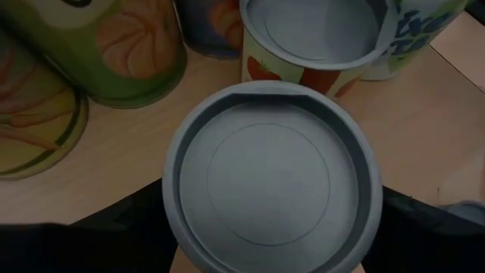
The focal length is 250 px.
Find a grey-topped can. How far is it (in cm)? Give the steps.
Location: (273, 186)
Edges: (164, 177), (379, 177)
Apparent size = 379 - 164 = 215 px
Actual size ~ 6.3 cm
Distance from the camera = focal length * actual size / apparent size = 250 * 6.3 / 215 = 7.3 cm
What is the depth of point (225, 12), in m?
0.125
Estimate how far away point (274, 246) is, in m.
0.072
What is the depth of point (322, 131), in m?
0.080
